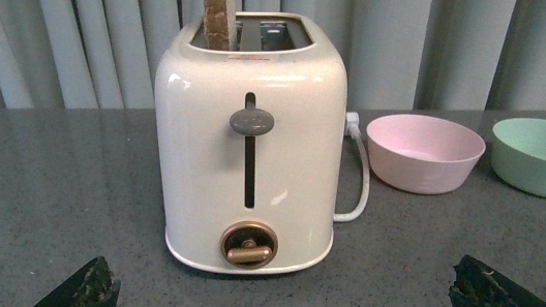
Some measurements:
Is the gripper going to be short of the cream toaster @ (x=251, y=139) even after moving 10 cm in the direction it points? yes
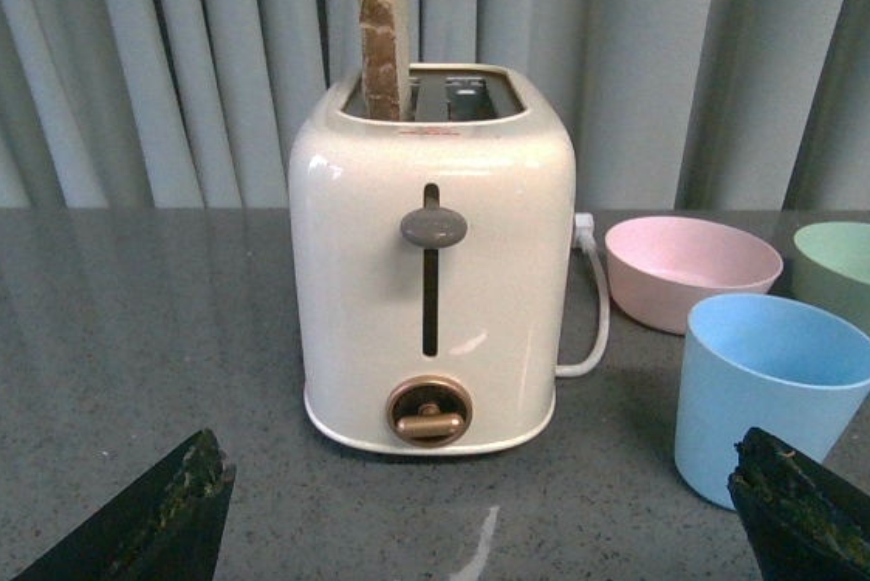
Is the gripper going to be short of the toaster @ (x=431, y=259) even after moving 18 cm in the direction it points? no
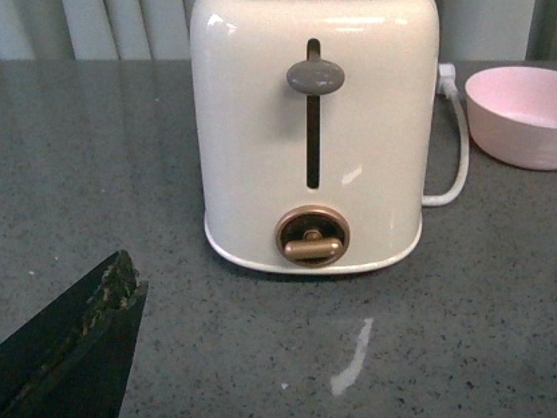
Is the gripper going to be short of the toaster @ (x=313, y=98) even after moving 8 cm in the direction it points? yes
